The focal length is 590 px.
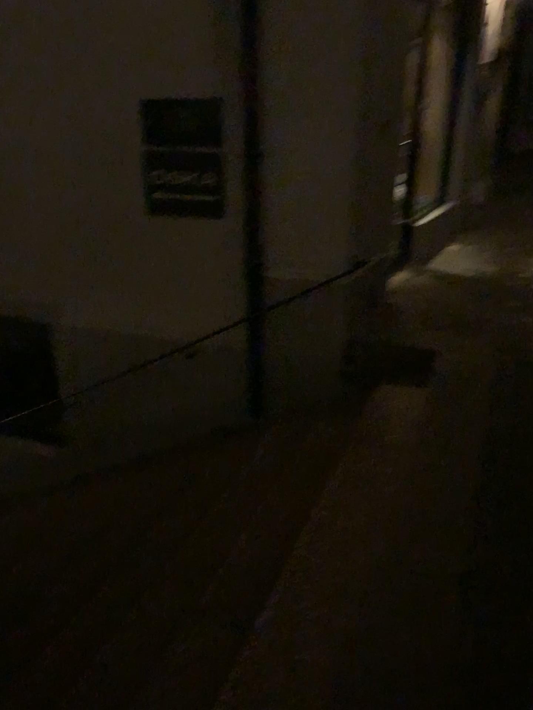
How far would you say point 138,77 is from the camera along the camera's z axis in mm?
3629

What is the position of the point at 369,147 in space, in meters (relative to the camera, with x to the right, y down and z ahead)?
(0.64, -1.24, 3.63)

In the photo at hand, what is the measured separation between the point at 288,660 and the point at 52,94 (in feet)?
12.1

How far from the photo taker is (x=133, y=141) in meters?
3.80

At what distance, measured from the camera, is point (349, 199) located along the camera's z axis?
3598 millimetres

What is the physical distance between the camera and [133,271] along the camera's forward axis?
164 inches

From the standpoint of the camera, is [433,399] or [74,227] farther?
[74,227]

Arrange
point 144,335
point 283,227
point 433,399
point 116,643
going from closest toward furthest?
point 116,643
point 433,399
point 283,227
point 144,335

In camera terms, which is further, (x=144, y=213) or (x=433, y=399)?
(x=144, y=213)

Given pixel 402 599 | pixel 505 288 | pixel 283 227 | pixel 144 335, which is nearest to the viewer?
pixel 402 599

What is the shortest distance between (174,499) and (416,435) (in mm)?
1541

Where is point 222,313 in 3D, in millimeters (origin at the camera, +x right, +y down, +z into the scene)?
(-299, -234, 4059)

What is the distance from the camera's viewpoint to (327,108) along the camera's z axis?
3.32 m

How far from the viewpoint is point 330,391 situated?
3.92 meters

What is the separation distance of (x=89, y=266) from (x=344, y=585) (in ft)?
10.2

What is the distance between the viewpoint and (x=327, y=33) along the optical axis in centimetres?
319

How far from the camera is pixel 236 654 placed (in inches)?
74.6

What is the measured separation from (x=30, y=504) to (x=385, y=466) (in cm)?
335

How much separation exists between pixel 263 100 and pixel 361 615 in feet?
9.24

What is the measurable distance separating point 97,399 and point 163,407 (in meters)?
0.61

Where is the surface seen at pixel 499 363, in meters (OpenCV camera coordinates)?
(1.35, 0.09, 3.38)

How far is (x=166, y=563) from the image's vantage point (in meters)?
2.77
